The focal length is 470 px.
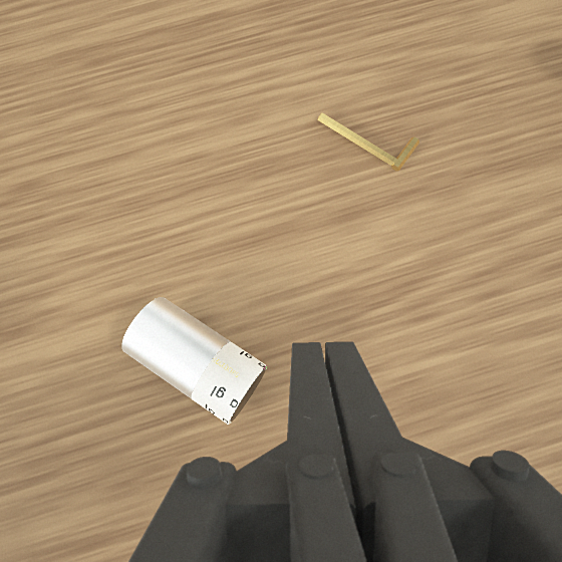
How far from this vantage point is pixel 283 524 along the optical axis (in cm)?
6.2

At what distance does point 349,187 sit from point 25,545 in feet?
0.640

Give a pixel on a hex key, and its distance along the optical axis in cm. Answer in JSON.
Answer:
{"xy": [371, 147], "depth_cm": 21.4}

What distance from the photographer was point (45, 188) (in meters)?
0.218

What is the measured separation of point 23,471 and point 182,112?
0.169 meters

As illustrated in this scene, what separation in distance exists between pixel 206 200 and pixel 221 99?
5.2 centimetres

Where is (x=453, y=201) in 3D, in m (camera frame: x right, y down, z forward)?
(0.076, -0.035, 0.211)

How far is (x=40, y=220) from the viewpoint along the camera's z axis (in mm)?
214

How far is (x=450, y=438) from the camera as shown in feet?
0.611

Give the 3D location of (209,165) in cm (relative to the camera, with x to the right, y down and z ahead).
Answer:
(-3.3, -5.3, 21.8)

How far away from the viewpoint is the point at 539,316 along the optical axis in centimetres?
19.7

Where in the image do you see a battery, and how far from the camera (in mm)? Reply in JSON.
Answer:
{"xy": [193, 358], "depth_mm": 171}

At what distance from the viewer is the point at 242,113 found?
0.225 metres

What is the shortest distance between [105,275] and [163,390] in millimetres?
57

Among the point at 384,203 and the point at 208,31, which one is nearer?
the point at 384,203

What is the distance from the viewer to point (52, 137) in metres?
0.224

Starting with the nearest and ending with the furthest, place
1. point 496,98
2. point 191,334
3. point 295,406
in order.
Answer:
point 295,406 → point 191,334 → point 496,98

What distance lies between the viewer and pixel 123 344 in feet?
0.582

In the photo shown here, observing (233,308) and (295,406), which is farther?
(233,308)
